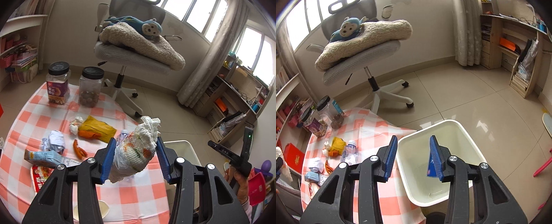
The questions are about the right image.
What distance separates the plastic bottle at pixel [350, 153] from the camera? 27.9 centimeters
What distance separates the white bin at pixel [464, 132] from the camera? 29.7 centimeters
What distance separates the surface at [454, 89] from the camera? 86.3 centimeters
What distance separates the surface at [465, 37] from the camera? 80.0 centimeters
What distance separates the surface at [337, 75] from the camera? 38.2 centimeters
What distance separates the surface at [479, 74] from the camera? 96.5 centimeters
